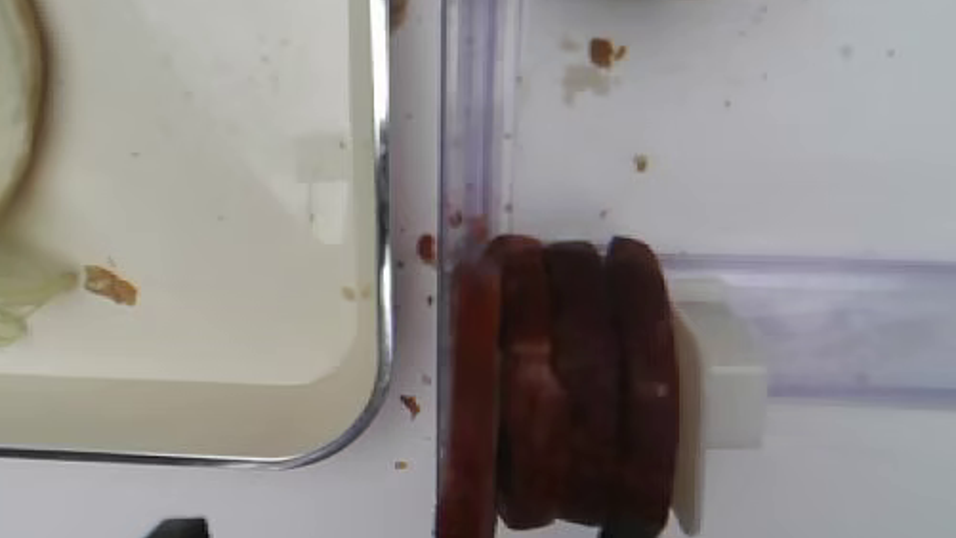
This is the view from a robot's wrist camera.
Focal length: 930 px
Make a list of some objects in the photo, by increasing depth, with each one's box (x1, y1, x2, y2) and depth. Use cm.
- dark red sliced sausage: [544, 242, 620, 525]; 16.6 cm
- dark red sliced sausage: [605, 238, 679, 530]; 16.8 cm
- dark red sliced sausage: [487, 237, 569, 530]; 16.9 cm

